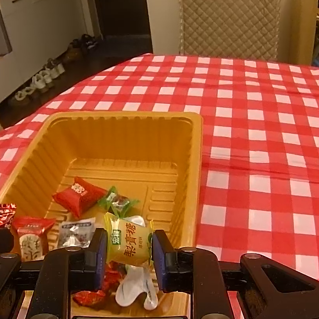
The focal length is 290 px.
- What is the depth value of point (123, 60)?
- roughly 2.664 meters
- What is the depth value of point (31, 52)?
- roughly 2.281 meters
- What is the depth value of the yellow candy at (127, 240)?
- roughly 0.139 meters
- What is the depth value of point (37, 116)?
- roughly 0.530 meters
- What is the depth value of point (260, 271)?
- roughly 0.080 meters
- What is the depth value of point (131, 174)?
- roughly 0.392 meters
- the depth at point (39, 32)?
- roughly 2.328 meters
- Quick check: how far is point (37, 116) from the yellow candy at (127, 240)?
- roughly 0.466 meters
